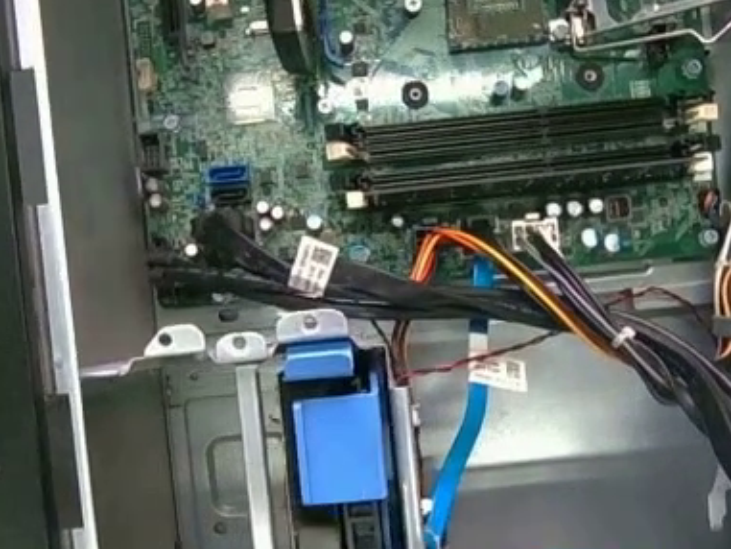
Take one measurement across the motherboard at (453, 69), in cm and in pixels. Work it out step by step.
Physical span ≈ 24.6 cm
Endpoints: (133, 69), (707, 69)
Apparent span = 707 − 133 = 574 px
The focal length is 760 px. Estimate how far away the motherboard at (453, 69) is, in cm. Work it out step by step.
Depth = focal length × physical span ÷ apparent span = 760 × 24.6 ÷ 574 = 32.6 cm
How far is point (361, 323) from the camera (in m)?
0.292
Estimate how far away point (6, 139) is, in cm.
17.3
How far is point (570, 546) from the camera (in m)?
0.348
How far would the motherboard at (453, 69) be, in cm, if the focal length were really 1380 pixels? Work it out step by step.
Depth = focal length × physical span ÷ apparent span = 1380 × 24.6 ÷ 574 = 59.1 cm
